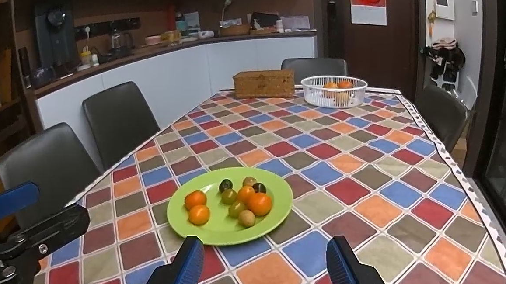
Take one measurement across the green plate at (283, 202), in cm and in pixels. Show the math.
Actual size ≈ 21.8 cm
Opposite edges: (166, 215), (293, 197)
Apparent size = √((293 - 166)² + (215 - 197)²) = 128 px
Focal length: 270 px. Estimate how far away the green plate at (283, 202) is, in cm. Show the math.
Depth = focal length × actual size / apparent size = 270 × 21.8 / 128 = 46.0 cm
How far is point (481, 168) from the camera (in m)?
1.599
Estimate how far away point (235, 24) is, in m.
2.127
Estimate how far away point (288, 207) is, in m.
0.432
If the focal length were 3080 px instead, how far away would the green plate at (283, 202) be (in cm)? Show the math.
Depth = focal length × actual size / apparent size = 3080 × 21.8 / 128 = 524.6 cm
